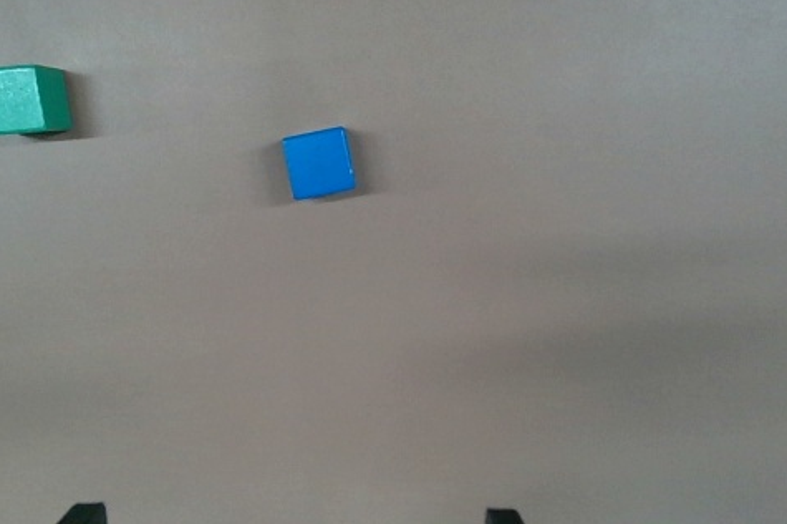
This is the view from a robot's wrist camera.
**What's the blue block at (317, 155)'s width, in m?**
0.048 meters

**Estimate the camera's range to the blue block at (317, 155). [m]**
0.488 meters

